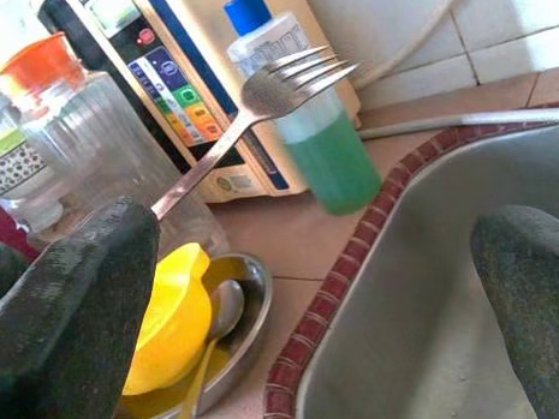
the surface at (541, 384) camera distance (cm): 7.9
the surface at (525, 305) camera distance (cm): 8.2
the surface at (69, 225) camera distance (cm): 45.7
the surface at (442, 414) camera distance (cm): 39.9
